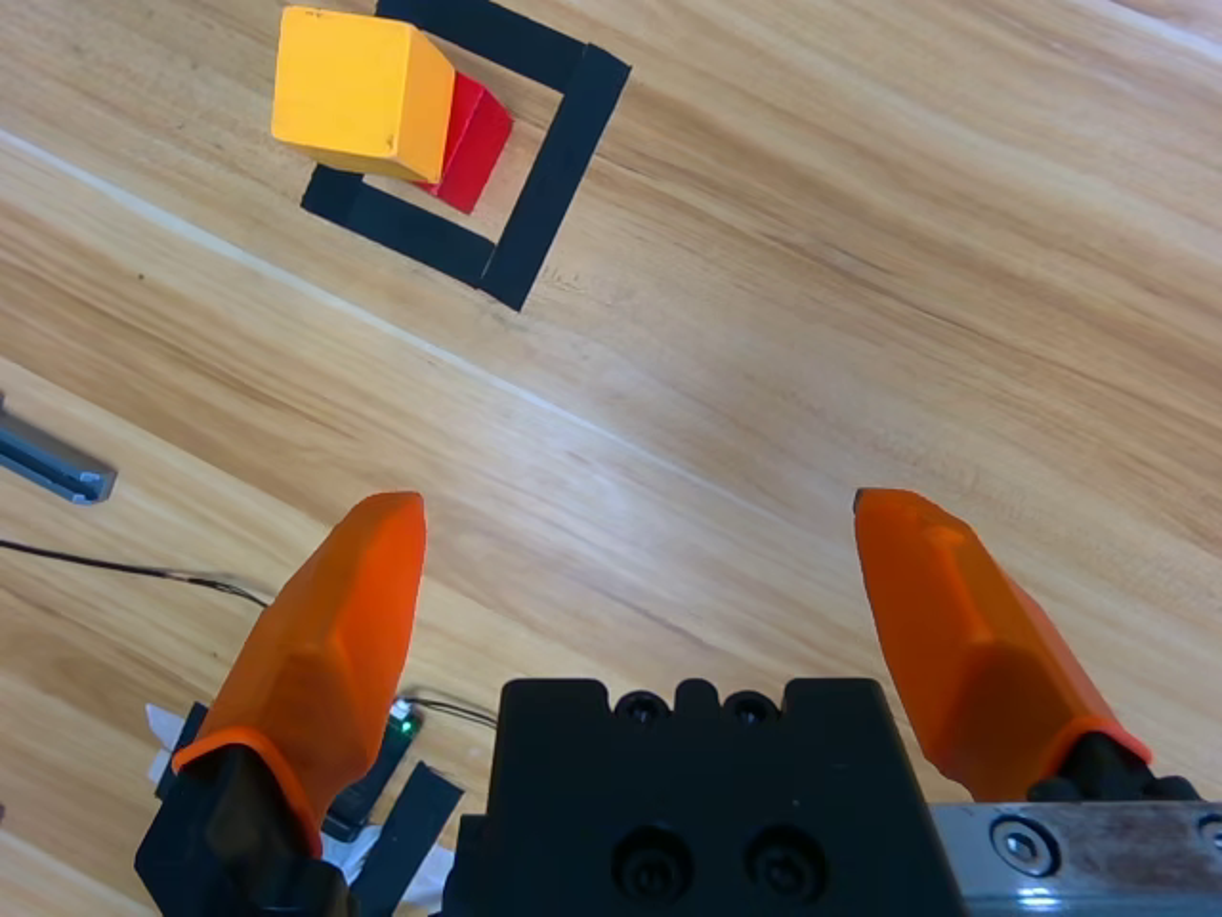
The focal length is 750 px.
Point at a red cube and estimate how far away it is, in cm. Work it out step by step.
Pixel: (482, 125)
Edges: (449, 203), (487, 91)
Apparent size = sqrt((487 - 449)^2 + (203 - 91)^2) = 118 px
Real size ≈ 4.0 cm
Distance from the camera = focal length * real size / apparent size = 750 * 4.0 / 118 = 25.4 cm
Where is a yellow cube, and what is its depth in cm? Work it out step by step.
Pixel: (363, 81)
Edges: (275, 82), (449, 106)
Apparent size = sqrt((449 - 275)^2 + (106 - 82)^2) = 176 px
Real size ≈ 5.2 cm
Distance from the camera = focal length * real size / apparent size = 750 * 5.2 / 176 = 22.2 cm
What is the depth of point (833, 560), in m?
0.30
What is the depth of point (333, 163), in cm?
25.2
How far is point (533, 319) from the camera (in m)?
0.30
